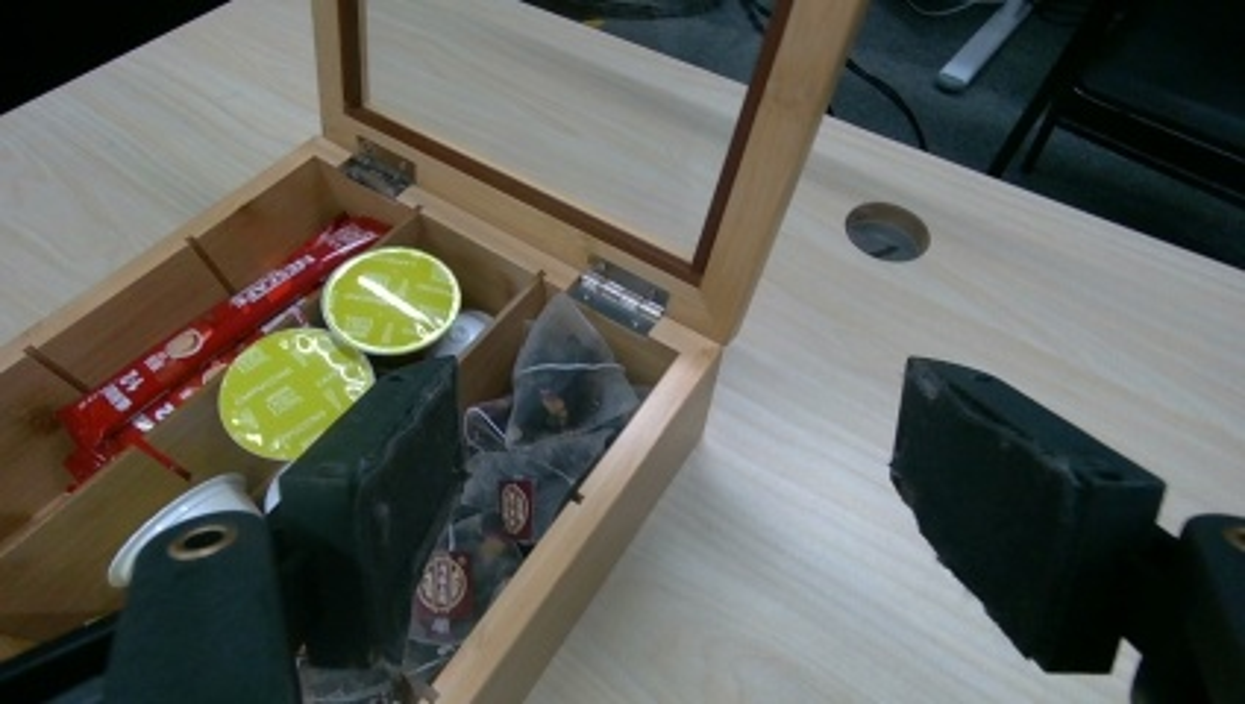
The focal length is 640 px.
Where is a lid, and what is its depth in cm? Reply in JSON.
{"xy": [647, 151], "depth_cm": 23.6}
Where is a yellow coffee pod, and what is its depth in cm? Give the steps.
Pixel: (391, 297)
Opposite edges: (321, 300), (459, 300)
Apparent span = 459 − 321 = 138 px
True span ≈ 5.3 cm
Depth = focal length × true span / apparent span = 640 × 5.3 / 138 = 24.6 cm
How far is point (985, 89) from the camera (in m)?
1.51
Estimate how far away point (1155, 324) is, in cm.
34.3
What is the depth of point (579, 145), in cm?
24.9
